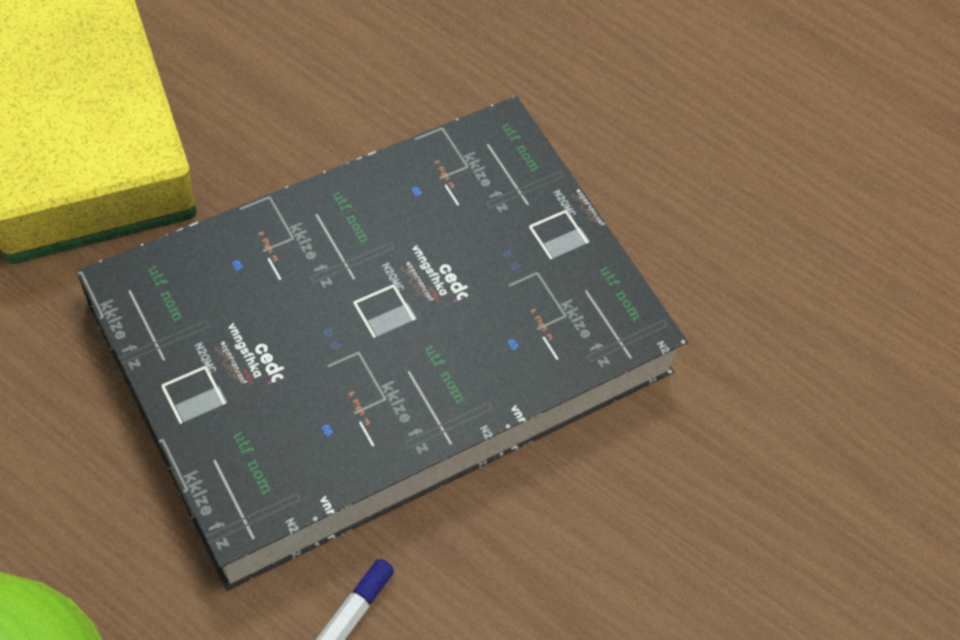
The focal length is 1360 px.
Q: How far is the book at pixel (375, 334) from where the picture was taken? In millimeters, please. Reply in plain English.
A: Around 468 mm.
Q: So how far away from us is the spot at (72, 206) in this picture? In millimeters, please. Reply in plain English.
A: Depth: 479 mm.
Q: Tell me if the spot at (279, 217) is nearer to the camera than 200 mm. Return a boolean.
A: false
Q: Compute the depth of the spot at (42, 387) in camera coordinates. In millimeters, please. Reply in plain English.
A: The depth is 474 mm.
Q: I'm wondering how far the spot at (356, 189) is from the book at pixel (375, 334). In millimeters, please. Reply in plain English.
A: It's about 60 mm.
